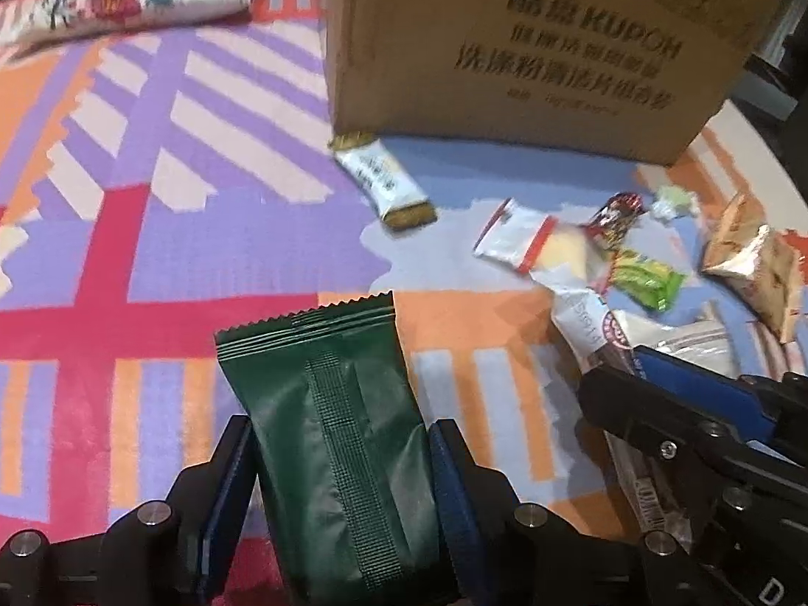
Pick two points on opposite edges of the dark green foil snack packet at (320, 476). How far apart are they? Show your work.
Actual span ~ 4.4 cm
Edges: (262, 491), (426, 449)
Span in pixels = sqrt((426 - 262)**2 + (491 - 449)**2) = 169 px
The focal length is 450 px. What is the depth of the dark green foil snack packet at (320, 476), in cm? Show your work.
Depth = focal length * actual span / span in pixels = 450 * 4.4 / 169 = 11.7 cm
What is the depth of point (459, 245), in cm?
18.8
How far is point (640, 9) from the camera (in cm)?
13.8
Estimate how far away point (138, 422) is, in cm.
14.3
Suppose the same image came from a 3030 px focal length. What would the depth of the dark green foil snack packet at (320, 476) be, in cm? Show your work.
Depth = focal length * actual span / span in pixels = 3030 * 4.4 / 169 = 78.9 cm
